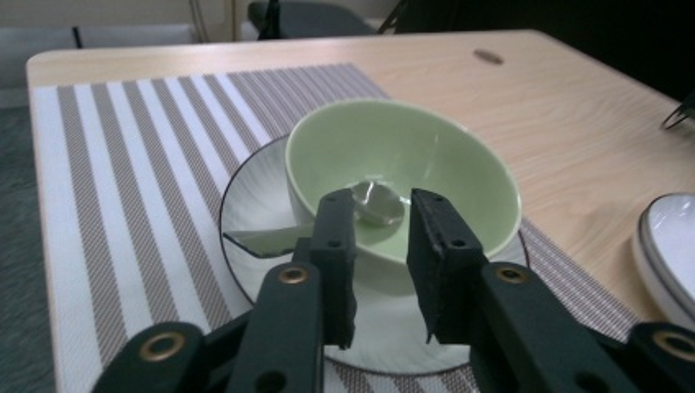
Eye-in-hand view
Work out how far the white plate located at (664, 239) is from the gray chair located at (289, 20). 107.6 cm.
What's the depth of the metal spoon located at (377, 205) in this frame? 22.9 cm.
